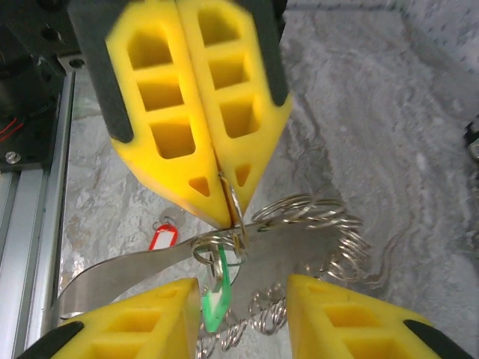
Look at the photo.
> To get my fingers lined up with the red tag, which way and how far do I move sideways? Give it in metres. Positive means right.
-0.074
> What is the depth gap between the gripper fingertips and the red tag, along the approach direction only? Give it in metres.
0.168
